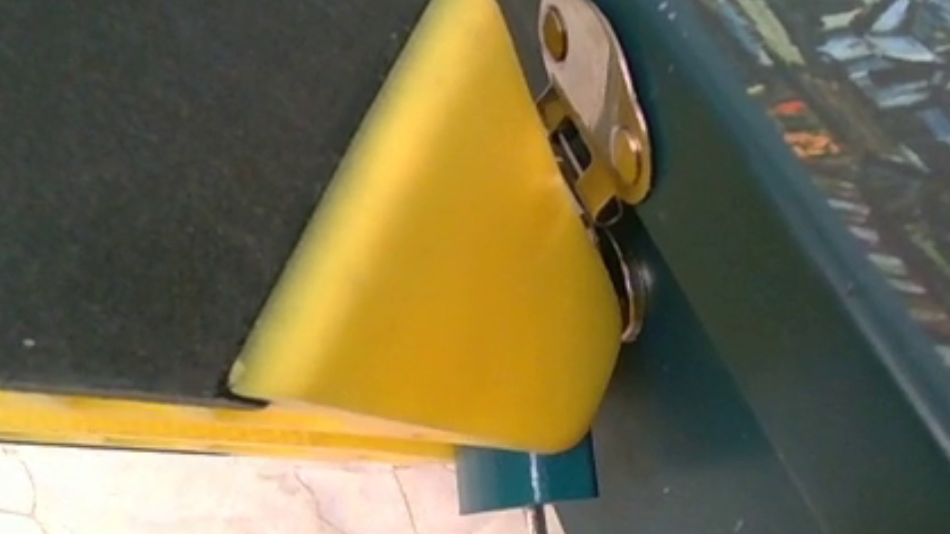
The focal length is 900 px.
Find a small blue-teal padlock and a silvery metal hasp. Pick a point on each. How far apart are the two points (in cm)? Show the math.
Small blue-teal padlock: pixel (519, 485), depth ≈ 8.6 cm
Silvery metal hasp: pixel (596, 107), depth ≈ 7.9 cm
Gap in the image plane ≈ 3.5 cm
Depth gap = 8.6 − 7.9 = 0.7 cm
Distance = √(gap in the image plane² + depth gap²) = √(3.5² + 0.7²) = 3.6 cm
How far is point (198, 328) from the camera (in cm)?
5.3
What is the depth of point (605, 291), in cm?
8.2
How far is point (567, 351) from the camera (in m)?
0.079
